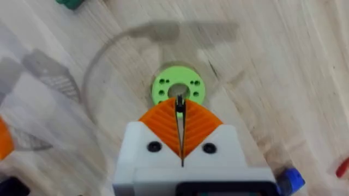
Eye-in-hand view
1. How far is the surface at (64, 62) located from the surface at (282, 55), in mm? Reply in plain English.
The distance of the surface at (64, 62) from the surface at (282, 55) is about 366 mm.
2. i need the depth for the surface at (64, 62)
(Unit: mm) Reply in plain English.
Judging by eye, the surface at (64, 62) is 313 mm from the camera.
3. Is the surface at (59, 15) set back farther from the camera than the surface at (95, 162)?
Nope.
4. Find the distance between the surface at (282, 55) and the camera. (Unit: mm) Reply in plain English.
The range from the camera to the surface at (282, 55) is 351 mm.
5. How far is the surface at (49, 165) from me, looking through this camera, in mm? Reply in plain English.
The surface at (49, 165) has a depth from the camera of 365 mm.
6. What's farther from the viewpoint: the surface at (300, 106) or the surface at (108, 64)? Reply in plain English.
Checking the surface at (300, 106) against the surface at (108, 64), the farther from the camera turns out to be the surface at (300, 106).
